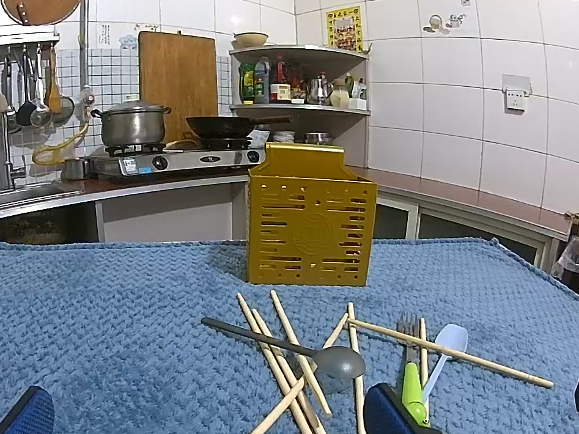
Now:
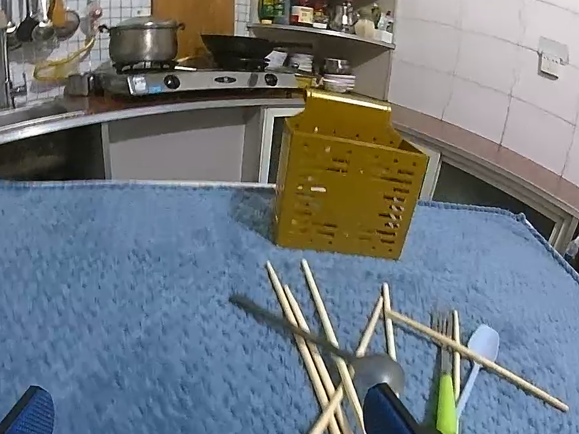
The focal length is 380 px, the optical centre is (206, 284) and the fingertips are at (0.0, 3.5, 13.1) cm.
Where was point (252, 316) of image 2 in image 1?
[221, 332]
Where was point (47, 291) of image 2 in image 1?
[40, 321]
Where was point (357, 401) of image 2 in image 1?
[320, 391]
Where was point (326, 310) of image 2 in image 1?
[291, 325]
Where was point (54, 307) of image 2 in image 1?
[45, 332]
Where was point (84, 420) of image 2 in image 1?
[64, 411]
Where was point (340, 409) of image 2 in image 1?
[303, 396]
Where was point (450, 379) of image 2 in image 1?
[416, 368]
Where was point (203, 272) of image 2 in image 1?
[180, 304]
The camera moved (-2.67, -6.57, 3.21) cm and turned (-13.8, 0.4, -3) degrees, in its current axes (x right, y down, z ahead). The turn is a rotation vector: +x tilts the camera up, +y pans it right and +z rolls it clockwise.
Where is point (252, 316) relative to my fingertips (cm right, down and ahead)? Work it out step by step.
Match in image 1: (221, 332)
Lens distortion: small
With the camera's turn undone = (221, 332) rotated by (13.8, -0.4, 3) degrees = (218, 241)
Parallax in y = 241 - 316 = -75 px
Pixels from centre = 241 - 284 = -43 px
Depth = (focal length * move down - pixels from centre * move ahead) / parallax = (380 * (-6.57) - (-43) * 3.21) / (-75) = (-2496.6 - (-138.03)) / (-75) = -2358.57 / (-75) = 31.4 cm
Right of the camera = (x - centre x) * depth / focal length = (252 - 206) * 31.4 / 380 = 3.8 cm
Down from the camera = (y - centre y) * depth / focal length = (316 - 284) * 31.4 / 380 = 2.6 cm
Offset = (right, down, depth) - fingertips = (3.8, 2.6, 31.4) - (0.0, 3.5, 13.1) = (3.8, -0.9, 18.3) cm
If I closed now, would that point be between the fingertips? no
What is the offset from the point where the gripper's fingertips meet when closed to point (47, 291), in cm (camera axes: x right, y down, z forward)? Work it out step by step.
Match in image 1: (40, 321)
Lens distortion: large, but it has little effect on this depth
With the camera's turn undone = (40, 321) rotated by (13.8, -0.4, 3) degrees = (36, 220)
Parallax in y = 220 - 291 = -71 px
Pixels from centre = 220 - 284 = -64 px
Depth = (focal length * move down - pixels from centre * move ahead) / parallax = (380 * (-6.57) - (-64) * 3.21) / (-71) = (-2496.6 - (-205.44)) / (-71) = -2291.16 / (-71) = 32.3 cm
Right of the camera ~ -14.4 cm
Down from the camera ~ 0.7 cm
Offset = (right, down, depth) - fingertips = (-14.4, 0.7, 32.3) - (0.0, 3.5, 13.1) = (-14.4, -2.8, 19.2) cm
If I closed now, would that point be between the fingertips? no
